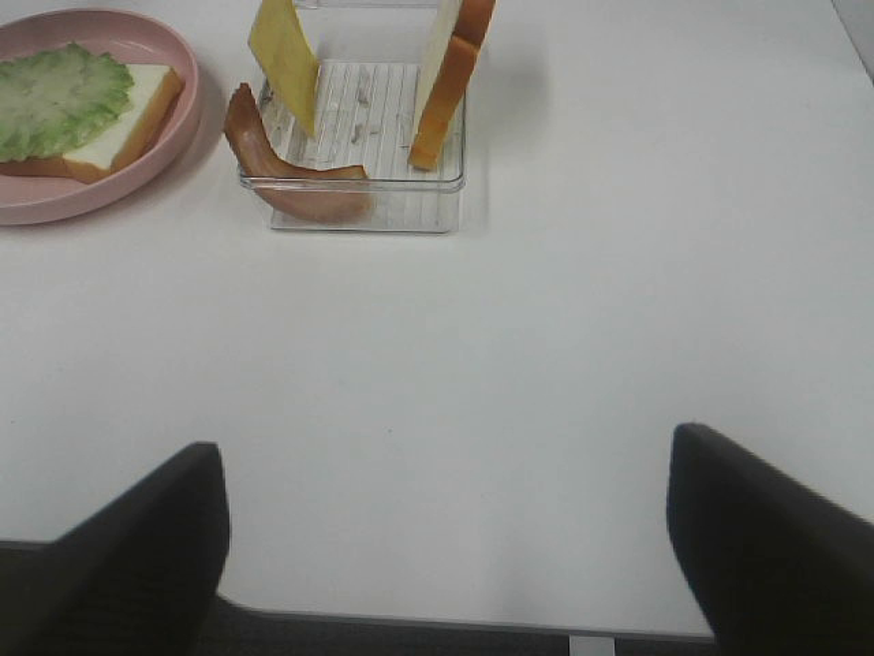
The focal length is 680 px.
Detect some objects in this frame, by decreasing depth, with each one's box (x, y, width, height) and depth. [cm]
- pink plate: [0, 10, 202, 216], 52.5 cm
- bread slice: [0, 64, 183, 119], 48.1 cm
- yellow cheese slice: [249, 0, 71, 137], 45.4 cm
- bread slice: [408, 0, 88, 169], 38.7 cm

